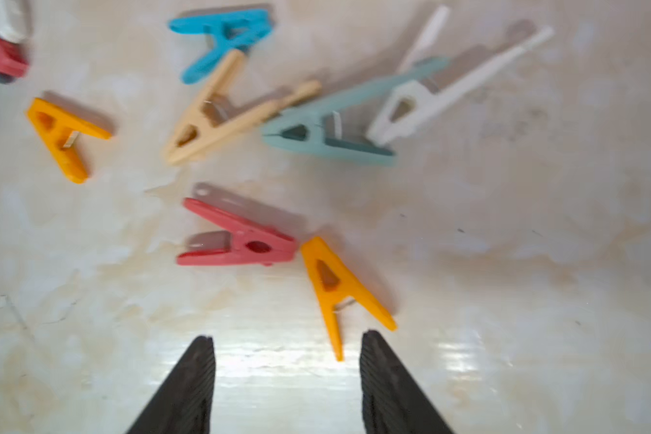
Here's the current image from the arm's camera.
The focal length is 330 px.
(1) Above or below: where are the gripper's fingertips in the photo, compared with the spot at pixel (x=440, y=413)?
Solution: above
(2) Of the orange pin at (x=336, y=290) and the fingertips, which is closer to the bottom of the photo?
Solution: the fingertips
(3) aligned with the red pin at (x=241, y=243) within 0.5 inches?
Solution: no
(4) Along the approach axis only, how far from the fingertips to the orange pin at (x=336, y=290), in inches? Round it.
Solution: around 2 inches
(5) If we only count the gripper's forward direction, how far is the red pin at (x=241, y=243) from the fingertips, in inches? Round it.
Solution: around 2 inches
